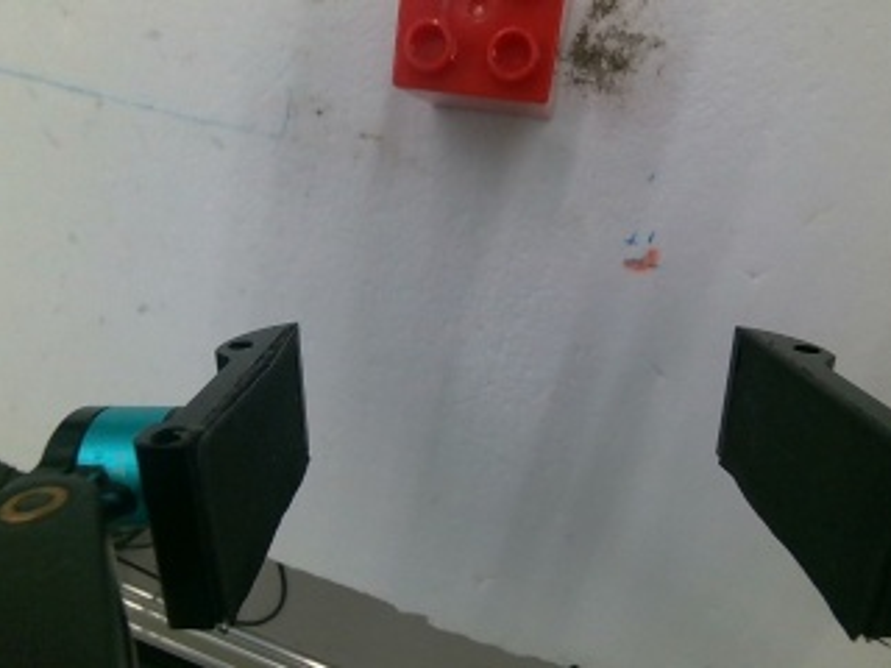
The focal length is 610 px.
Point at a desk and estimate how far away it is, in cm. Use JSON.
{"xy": [449, 279], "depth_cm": 16.7}
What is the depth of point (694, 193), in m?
0.150
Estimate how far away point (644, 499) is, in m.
0.173
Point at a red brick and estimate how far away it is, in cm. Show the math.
Position in the image: (480, 51)
Edge pixels: (397, 40), (554, 60)
Size in pixels = √((554 − 397)² + (60 − 40)²) = 158 px
Actual size ≈ 3.0 cm
Depth = focal length × actual size / size in pixels = 610 × 3.0 / 158 = 11.6 cm
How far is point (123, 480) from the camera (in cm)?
7.5
